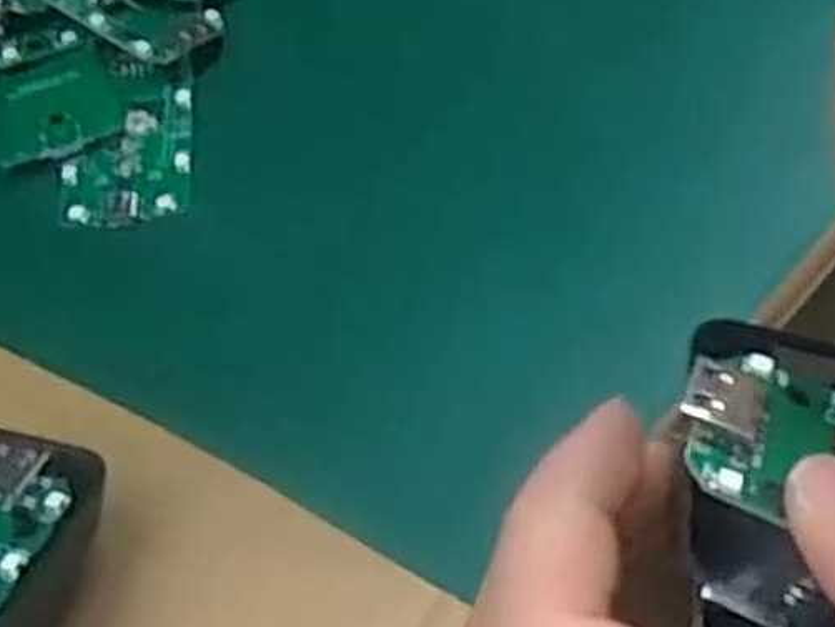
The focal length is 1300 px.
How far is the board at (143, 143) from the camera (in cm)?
32.8
